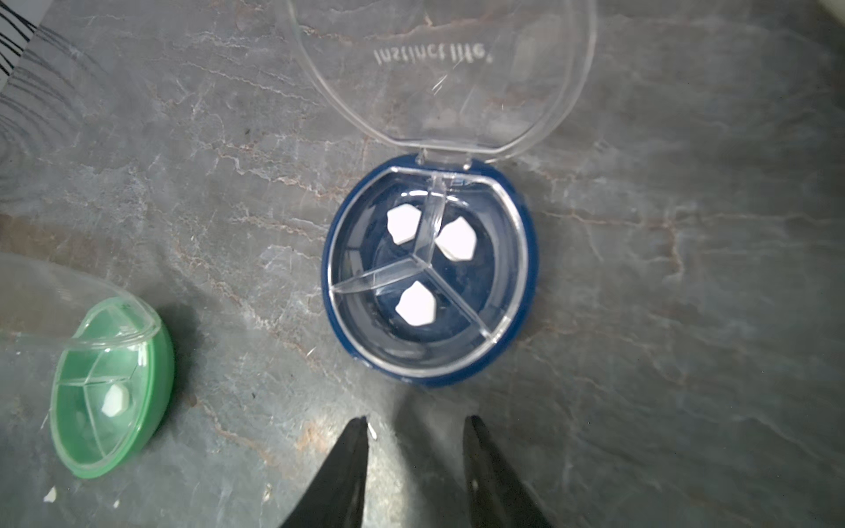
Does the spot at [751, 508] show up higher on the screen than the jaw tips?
No.
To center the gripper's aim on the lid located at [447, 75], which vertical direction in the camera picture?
Up.
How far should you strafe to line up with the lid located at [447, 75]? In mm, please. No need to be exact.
Right 13 millimetres.
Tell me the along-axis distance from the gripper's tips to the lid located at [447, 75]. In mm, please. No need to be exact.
83 millimetres.
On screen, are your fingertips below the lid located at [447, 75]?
Yes.
